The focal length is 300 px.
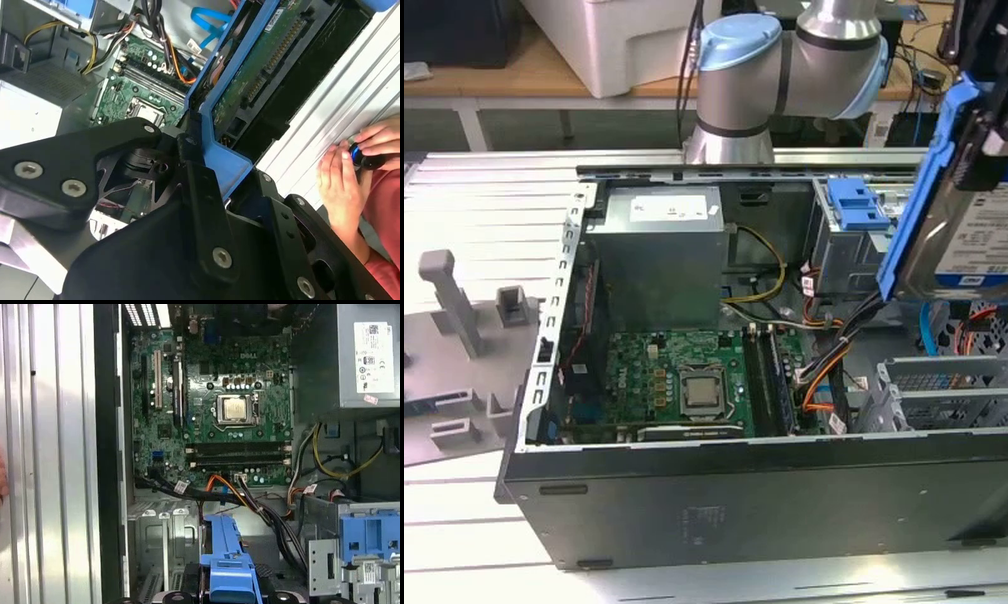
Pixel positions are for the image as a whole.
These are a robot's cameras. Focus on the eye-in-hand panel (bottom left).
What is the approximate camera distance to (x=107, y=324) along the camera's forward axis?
30.2 cm

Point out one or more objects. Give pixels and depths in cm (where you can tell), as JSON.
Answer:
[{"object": "blue rail", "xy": [227, 567], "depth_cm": 13.5}, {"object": "metal drive cage", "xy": [159, 542]}]

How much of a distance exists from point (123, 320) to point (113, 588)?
0.291 metres

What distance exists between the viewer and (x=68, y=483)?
0.472m

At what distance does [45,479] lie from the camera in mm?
471

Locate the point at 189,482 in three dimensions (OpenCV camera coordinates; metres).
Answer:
(-0.016, 0.045, 0.451)

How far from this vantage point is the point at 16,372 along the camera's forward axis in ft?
1.563

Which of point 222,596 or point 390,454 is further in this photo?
point 390,454

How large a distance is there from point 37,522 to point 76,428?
0.530ft

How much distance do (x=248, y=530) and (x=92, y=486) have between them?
0.853 ft

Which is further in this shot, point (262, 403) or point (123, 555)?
point (262, 403)

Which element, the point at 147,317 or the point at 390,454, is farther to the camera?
the point at 147,317

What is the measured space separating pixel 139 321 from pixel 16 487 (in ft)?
1.056

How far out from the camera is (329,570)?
311 mm

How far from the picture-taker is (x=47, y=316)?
0.480 m

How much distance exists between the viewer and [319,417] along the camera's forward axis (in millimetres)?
397

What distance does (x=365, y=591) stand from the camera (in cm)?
31.2

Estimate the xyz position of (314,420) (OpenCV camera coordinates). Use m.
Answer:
(0.161, -0.048, 0.414)
